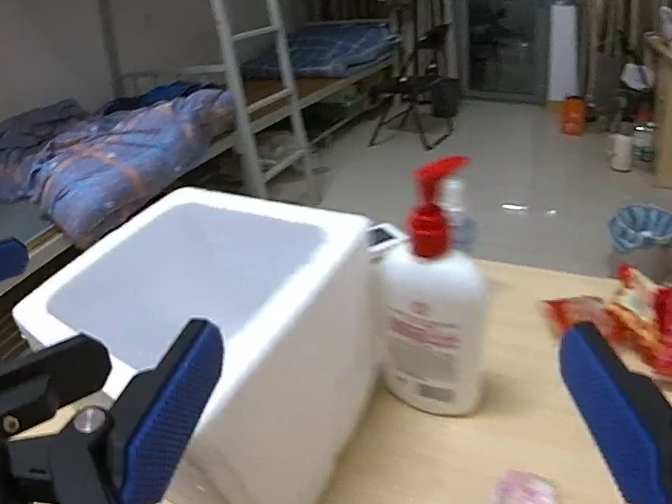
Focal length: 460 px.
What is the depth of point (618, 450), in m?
0.07
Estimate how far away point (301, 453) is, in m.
0.23
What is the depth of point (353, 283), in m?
0.27
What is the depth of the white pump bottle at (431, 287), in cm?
30.4
